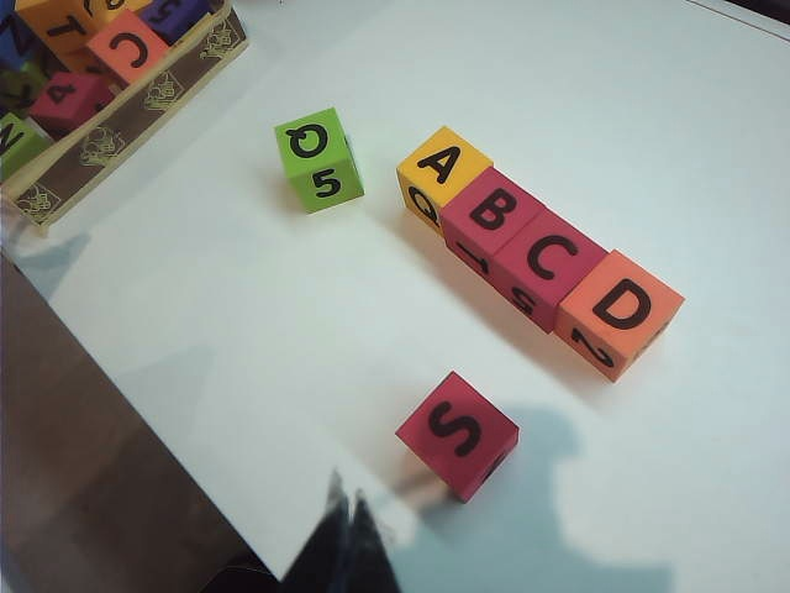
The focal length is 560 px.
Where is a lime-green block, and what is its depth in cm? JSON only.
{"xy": [317, 157], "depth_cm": 41.7}
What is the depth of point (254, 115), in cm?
51.4
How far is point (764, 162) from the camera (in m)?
0.408
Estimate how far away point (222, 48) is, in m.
0.535
